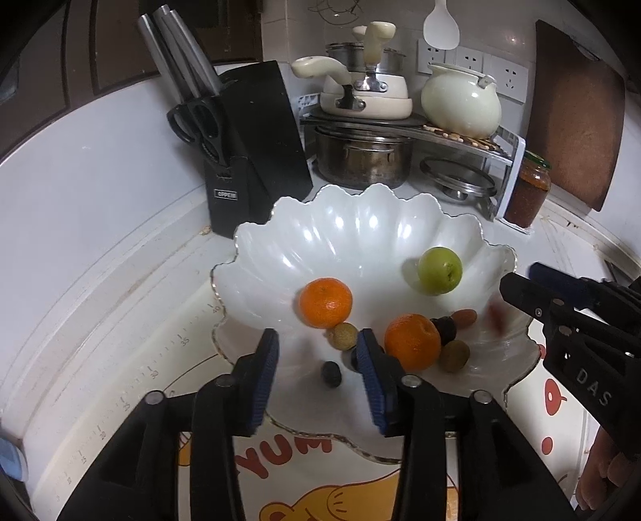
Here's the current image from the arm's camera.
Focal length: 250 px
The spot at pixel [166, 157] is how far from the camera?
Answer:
I'd say 0.263 m.
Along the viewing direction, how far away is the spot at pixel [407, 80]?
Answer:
It's roughly 0.407 m from the lens.
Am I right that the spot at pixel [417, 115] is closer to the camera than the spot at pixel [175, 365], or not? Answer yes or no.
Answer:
no
